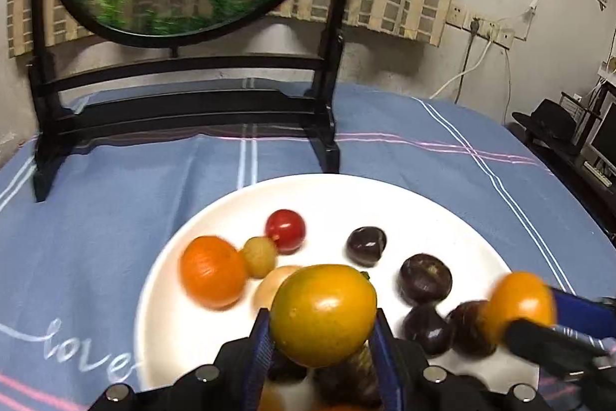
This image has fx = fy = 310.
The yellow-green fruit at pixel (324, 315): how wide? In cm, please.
My estimate is 3.7 centimetres.
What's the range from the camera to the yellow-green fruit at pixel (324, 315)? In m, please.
About 0.095 metres.
